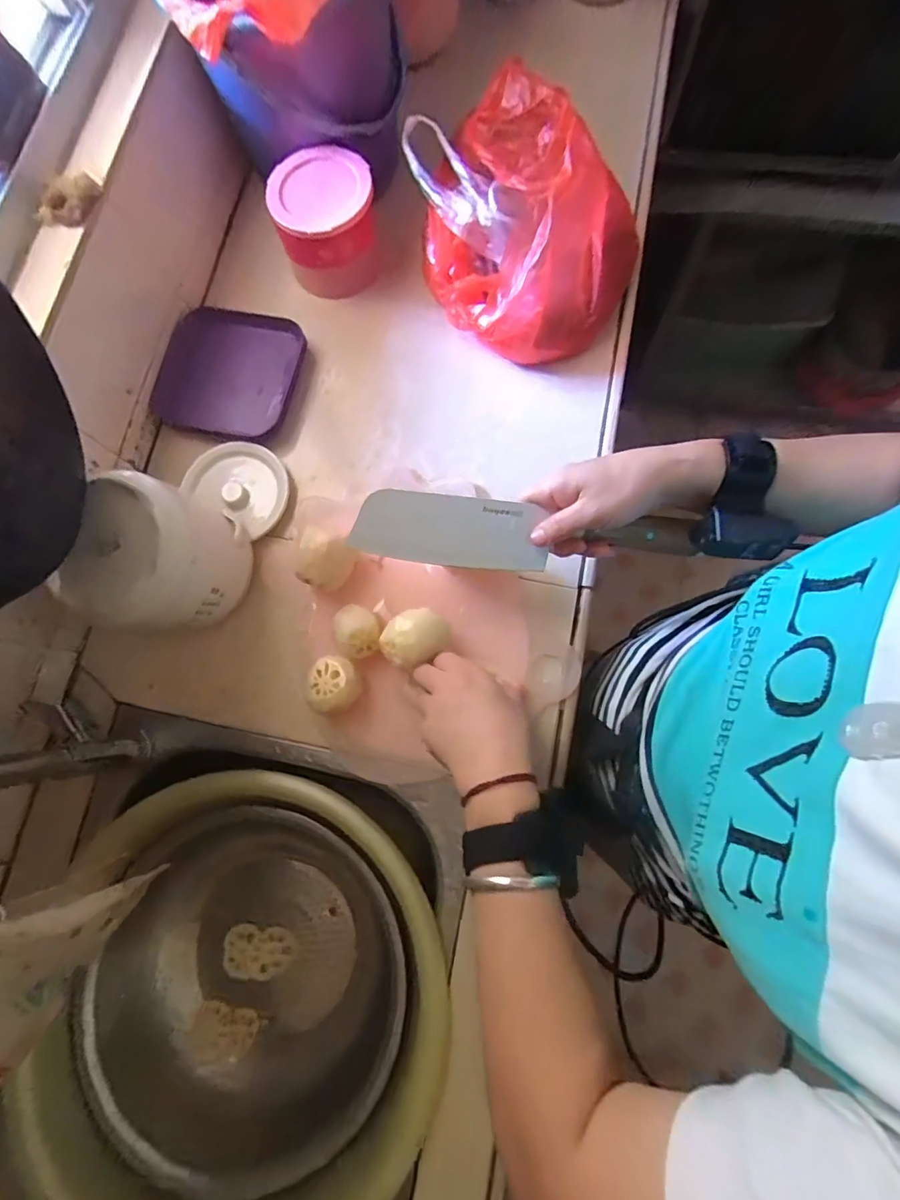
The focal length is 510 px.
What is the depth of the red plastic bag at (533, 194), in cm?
50.9
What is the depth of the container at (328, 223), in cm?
54.5
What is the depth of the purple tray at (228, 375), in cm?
55.4
